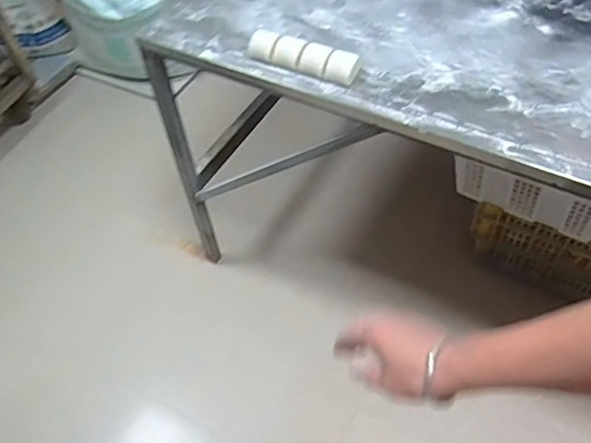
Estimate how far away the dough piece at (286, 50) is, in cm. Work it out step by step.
Opposite edges: (294, 37), (281, 66)
True span: about 5.4 cm
Span in pixels = sqrt((294 - 281)^2 + (66 - 37)^2) = 32 px
Focal length: about 560 px
Distance from the camera = focal length * true span / span in pixels = 560 * 5.4 / 32 = 94.5 cm
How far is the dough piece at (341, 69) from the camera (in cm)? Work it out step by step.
Opposite edges: (347, 51), (337, 83)
True span: about 5.4 cm
Span in pixels = sqrt((347 - 337)^2 + (83 - 51)^2) = 34 px
Distance from the camera = focal length * true span / span in pixels = 560 * 5.4 / 34 = 88.9 cm
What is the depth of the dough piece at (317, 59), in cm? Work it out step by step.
Opposite edges: (320, 44), (307, 74)
True span: about 5.3 cm
Span in pixels = sqrt((320 - 307)^2 + (74 - 44)^2) = 33 px
Distance from the camera = focal length * true span / span in pixels = 560 * 5.3 / 33 = 89.9 cm
